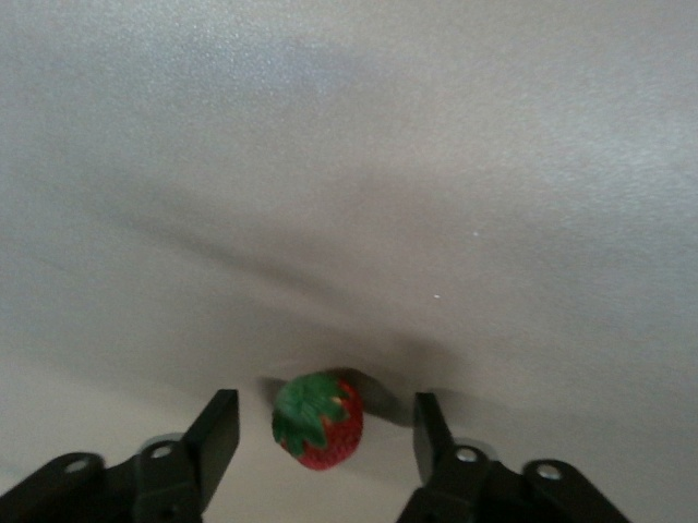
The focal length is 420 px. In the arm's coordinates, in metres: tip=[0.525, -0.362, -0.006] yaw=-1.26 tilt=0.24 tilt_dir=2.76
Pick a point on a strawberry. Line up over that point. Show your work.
Strawberry: pixel (319, 409)
Spot straight below the gripper: (325, 425)
Offset right in the image ~ 0.002 m
Offset up in the image ~ 0.018 m
Image right, in the arm's axes = (cos(yaw), sin(yaw)) = (cos(-1.26), sin(-1.26)) = (0.306, -0.952)
Image up, in the arm's axes = (-sin(yaw), cos(yaw)) = (0.952, 0.306)
Move = offset right * image right + offset up * image up = 0.002 * (0.306, -0.952) + 0.018 * (0.952, 0.306) = (0.018, 0.004) m
Target = tip + move = (0.525, -0.362) + (0.018, 0.004) = (0.543, -0.358) m
Distance to move = sqrt(0.018**2 + 0.004**2) = 0.018 m
Lined up to begin with (within 0.02 m)? 0.018 < 0.02, so yes
